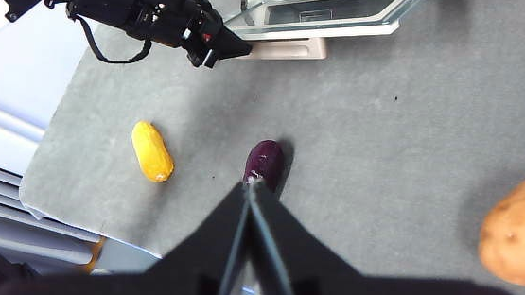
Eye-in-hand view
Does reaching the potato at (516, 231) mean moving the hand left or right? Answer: Right.
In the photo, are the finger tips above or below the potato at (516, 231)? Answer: Above.
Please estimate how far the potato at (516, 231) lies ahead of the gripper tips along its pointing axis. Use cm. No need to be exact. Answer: ~16 cm.
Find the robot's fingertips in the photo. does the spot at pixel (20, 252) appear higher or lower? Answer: Lower.
